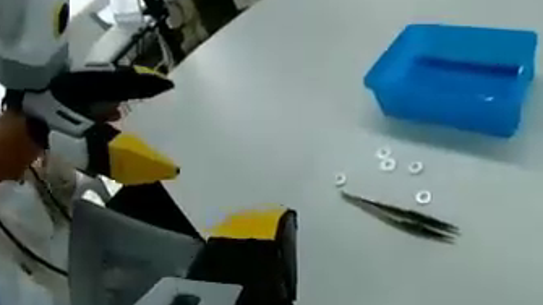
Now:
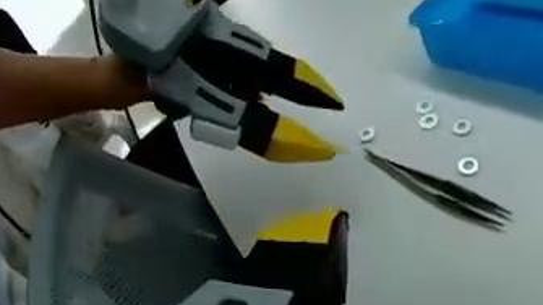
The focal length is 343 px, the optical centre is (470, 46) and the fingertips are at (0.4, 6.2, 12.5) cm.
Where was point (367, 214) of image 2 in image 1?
[348, 242]
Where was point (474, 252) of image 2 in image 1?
[433, 264]
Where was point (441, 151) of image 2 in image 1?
[401, 187]
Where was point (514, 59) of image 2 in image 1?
[452, 109]
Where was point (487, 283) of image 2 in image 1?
[448, 282]
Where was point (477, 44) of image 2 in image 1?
[421, 98]
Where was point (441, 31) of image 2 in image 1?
[391, 90]
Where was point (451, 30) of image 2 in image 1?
[399, 87]
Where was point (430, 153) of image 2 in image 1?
[392, 189]
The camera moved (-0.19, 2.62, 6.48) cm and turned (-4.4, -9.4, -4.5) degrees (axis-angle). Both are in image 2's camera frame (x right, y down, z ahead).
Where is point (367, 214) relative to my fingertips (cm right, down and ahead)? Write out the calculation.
In image 1: (348, 242)
Lens distortion: too large to triangulate
Depth by eye ~ 20.7 cm
Right of the camera ~ -7.0 cm
Down from the camera ~ 11.5 cm
Offset = (right, down, depth) - fingertips = (-7.0, 11.5, 20.7) - (0.4, 6.2, 12.5) = (-7.4, 5.3, 8.2) cm
Between the fingers? no
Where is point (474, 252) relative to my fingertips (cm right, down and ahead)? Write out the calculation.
In image 1: (433, 264)
Lens distortion: too large to triangulate
Depth by eye ~ 17.8 cm
Right of the camera ~ 0.2 cm
Down from the camera ~ 12.2 cm
Offset = (right, down, depth) - fingertips = (0.2, 12.2, 17.8) - (0.4, 6.2, 12.5) = (-0.2, 6.0, 5.3) cm
Between the fingers? no
